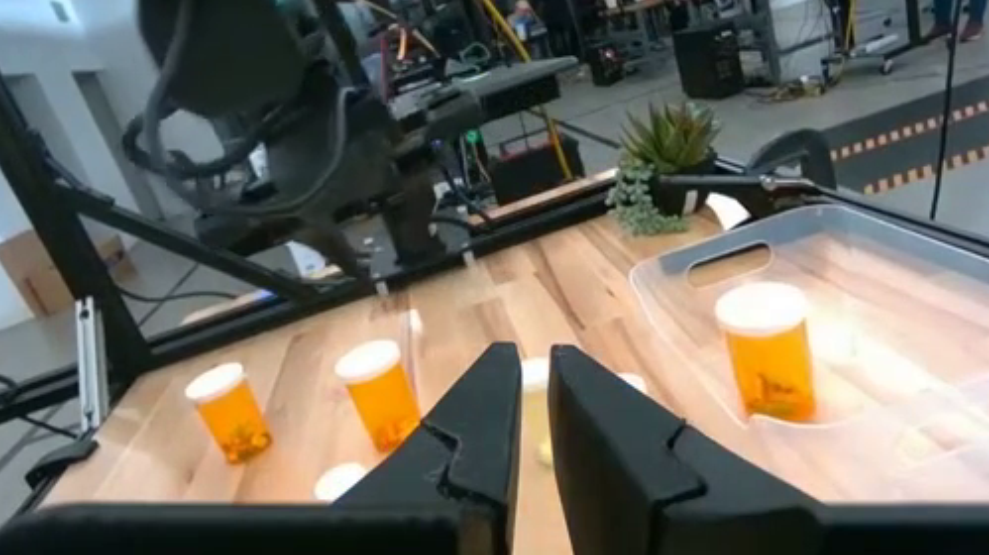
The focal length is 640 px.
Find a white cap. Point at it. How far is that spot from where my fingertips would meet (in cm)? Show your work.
Where the fingertips would meet: pixel (543, 365), depth ~ 10.9 cm
White cap: pixel (764, 306), depth ~ 34.8 cm
Forward = object depth - fingertip depth = 34.8 - 10.9 = 23.9 cm
Right of the fingertips ~ 14.4 cm
Down from the fingertips ~ 0.9 cm
Straight-line distance = sqrt(forward**2 + right**2 + down**2) = sqrt(23.9**2 + 14.4**2 + 0.9**2) = 27.9 cm
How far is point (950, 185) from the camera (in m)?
2.489
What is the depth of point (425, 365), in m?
0.553
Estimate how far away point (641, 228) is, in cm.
67.5
